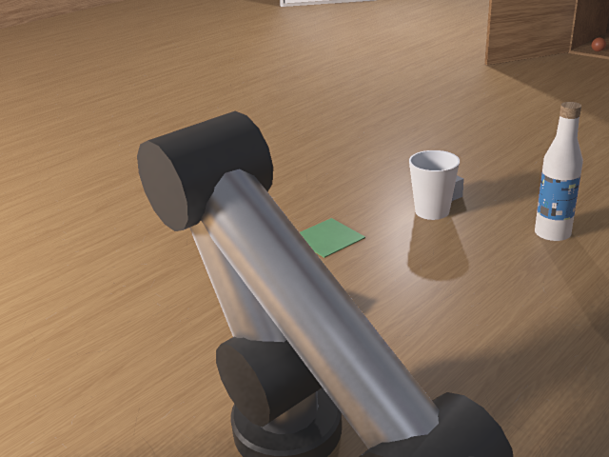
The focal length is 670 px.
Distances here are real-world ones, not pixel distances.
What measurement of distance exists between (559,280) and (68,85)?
1.628 meters

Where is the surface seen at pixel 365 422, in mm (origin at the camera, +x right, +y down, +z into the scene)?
(57, 180, 622)

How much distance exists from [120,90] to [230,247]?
1.473 m

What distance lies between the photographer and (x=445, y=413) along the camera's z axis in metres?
0.628

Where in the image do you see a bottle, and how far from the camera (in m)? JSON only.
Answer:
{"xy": [560, 178], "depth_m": 1.084}

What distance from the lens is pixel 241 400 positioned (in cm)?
74.8

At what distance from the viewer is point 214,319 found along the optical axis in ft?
3.323

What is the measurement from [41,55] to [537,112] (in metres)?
1.740

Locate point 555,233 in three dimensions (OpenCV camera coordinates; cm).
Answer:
(42.5, 0.9, 113.5)

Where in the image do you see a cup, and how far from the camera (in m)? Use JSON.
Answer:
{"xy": [433, 183], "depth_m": 1.180}

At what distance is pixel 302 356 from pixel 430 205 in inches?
24.43

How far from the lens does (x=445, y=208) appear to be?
1.220 metres

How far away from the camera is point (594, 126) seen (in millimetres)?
1550

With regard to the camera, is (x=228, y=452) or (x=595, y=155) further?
(x=595, y=155)

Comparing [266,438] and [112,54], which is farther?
[112,54]

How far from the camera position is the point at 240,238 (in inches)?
26.29

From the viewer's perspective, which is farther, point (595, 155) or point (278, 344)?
point (595, 155)

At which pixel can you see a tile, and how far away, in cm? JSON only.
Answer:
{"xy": [330, 237], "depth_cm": 119.2}

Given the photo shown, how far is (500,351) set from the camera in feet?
2.992

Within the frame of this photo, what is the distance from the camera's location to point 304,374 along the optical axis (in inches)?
28.27
